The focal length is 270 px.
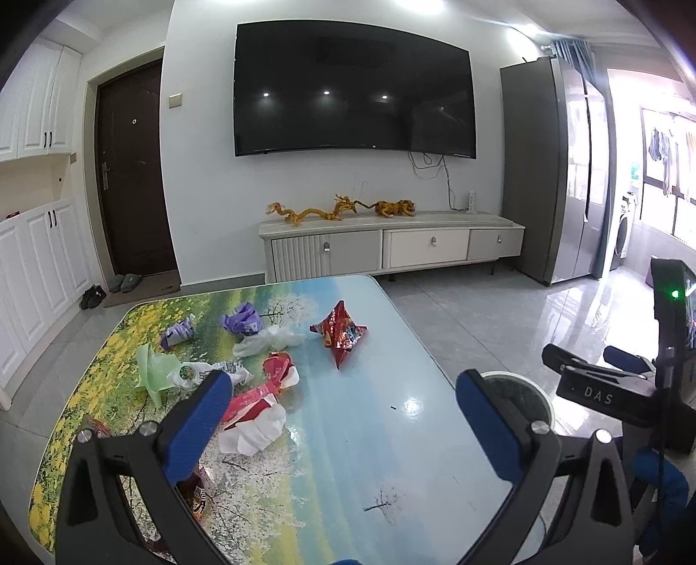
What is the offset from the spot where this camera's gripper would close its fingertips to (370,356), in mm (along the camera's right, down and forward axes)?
(36, 53, 229)

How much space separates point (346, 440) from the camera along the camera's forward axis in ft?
0.79

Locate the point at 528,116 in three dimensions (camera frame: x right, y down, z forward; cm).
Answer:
(136.0, -130.9, 129.1)

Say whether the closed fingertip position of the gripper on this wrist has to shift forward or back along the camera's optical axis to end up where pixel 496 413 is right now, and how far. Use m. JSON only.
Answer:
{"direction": "back", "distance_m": 0.062}

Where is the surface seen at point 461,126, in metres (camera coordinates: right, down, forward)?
(0.795, -1.133, 1.435)

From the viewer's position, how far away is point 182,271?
59.07 inches

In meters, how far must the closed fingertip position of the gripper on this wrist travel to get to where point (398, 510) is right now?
0.16

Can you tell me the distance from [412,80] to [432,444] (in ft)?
5.96

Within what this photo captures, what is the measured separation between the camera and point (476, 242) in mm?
1588

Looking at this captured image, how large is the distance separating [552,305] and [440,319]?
86.4 centimetres

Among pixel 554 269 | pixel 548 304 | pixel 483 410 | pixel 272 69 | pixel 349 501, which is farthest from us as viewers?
pixel 554 269

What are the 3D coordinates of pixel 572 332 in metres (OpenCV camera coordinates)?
(1.277, 0.223, 1.076)

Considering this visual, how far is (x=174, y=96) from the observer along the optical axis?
39.54 inches

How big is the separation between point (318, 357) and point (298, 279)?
1063mm

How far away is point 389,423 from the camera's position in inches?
10.20

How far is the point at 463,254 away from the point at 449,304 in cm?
41.4

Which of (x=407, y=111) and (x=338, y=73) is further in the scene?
(x=407, y=111)

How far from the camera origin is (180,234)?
1.40 meters

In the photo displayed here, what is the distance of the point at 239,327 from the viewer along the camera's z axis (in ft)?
1.20

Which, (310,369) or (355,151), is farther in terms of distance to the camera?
(355,151)

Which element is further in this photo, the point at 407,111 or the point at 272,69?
the point at 407,111

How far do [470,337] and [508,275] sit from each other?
0.97m

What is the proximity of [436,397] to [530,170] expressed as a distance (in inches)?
79.32

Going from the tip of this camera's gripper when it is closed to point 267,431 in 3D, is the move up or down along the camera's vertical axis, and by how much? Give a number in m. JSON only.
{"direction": "down", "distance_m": 0.100}

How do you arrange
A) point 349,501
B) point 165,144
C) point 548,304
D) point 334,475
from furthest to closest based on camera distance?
point 548,304 → point 165,144 → point 334,475 → point 349,501

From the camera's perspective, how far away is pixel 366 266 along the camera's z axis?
4.817 ft

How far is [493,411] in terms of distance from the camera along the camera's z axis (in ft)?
0.23
